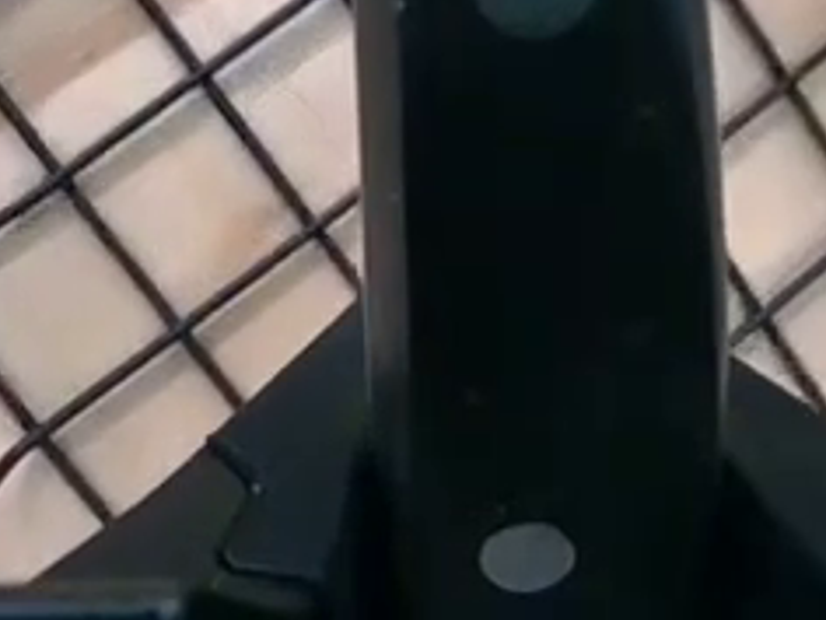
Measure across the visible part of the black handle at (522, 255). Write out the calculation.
Real size ≈ 1.9 cm
Edges: (369, 261), (718, 248)
Size in pixels = √((718 - 369)² + (261 - 248)²) = 349 px
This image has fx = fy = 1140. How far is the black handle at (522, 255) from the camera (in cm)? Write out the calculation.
Depth = focal length × real size / size in pixels = 1140 × 1.9 / 349 = 6.2 cm
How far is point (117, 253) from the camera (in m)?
0.160
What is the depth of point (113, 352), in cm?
16.2
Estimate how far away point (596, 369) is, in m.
0.062
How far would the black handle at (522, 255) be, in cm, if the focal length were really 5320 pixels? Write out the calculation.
Depth = focal length × real size / size in pixels = 5320 × 1.9 / 349 = 29.0 cm
